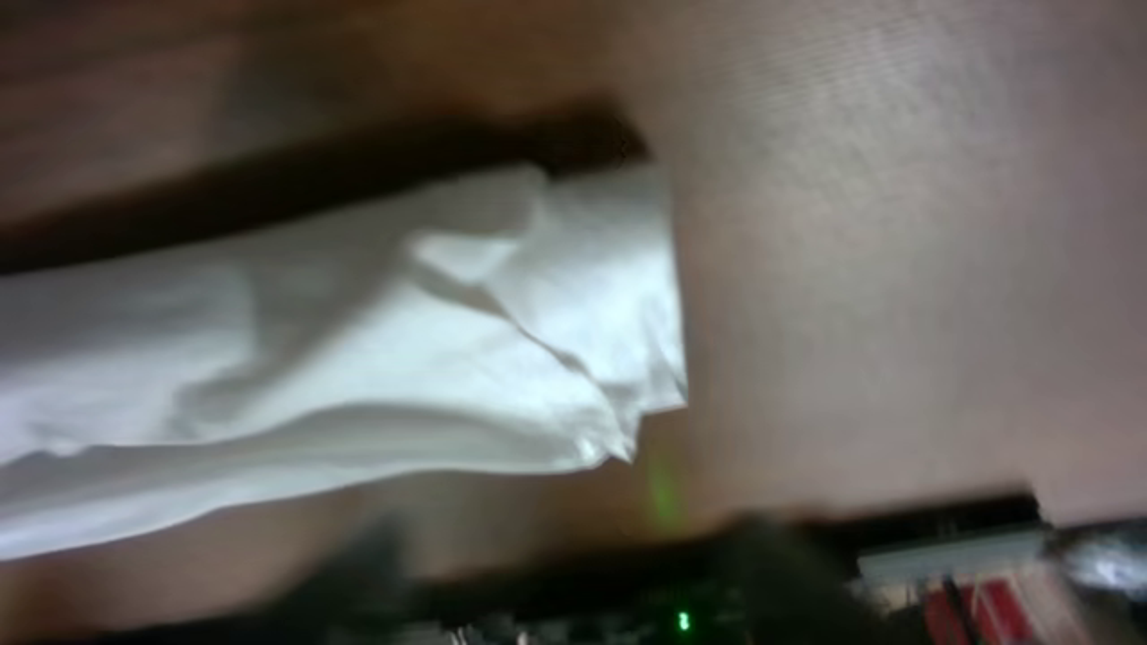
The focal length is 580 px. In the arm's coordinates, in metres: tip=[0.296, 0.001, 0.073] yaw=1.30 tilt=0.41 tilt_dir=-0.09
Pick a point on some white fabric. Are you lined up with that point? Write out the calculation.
White fabric: at (427, 330)
Going straight down, the gripper lands at: (549, 286)
Error right in the image ≈ -0.030 m
Error up in the image ≈ -0.011 m
Image right, in the arm's axes = (cos(yaw), sin(yaw)) = (cos(1.30), sin(1.30)) = (0.267, 0.964)
Image up, in the arm's axes = (-sin(yaw), cos(yaw)) = (-0.964, 0.267)
Move = error right * image right + error up * image up = -0.030 * (0.267, 0.964) + (-0.011) * (-0.964, 0.267) = (0.003, -0.032) m
Target = tip + move = (0.296, 0.001) + (0.003, -0.032) = (0.299, -0.031) m
Distance to move = sqrt(0.003^2 + (-0.032)^2) = 0.032 m
Lined up (within 0.02 m)? 0.032 >= 0.02, so no
